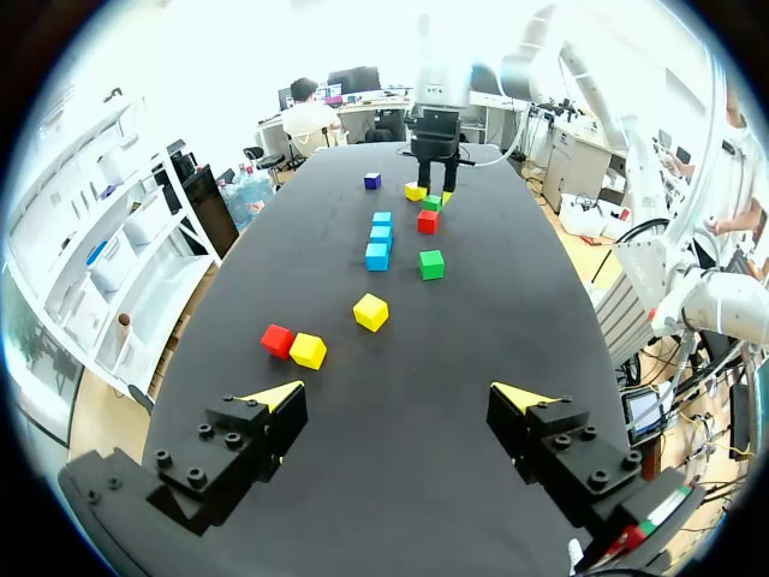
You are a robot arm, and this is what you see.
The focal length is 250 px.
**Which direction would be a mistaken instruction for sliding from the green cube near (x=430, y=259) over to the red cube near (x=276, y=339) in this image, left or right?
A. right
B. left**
A

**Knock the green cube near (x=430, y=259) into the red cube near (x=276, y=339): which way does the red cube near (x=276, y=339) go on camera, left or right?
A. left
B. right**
A

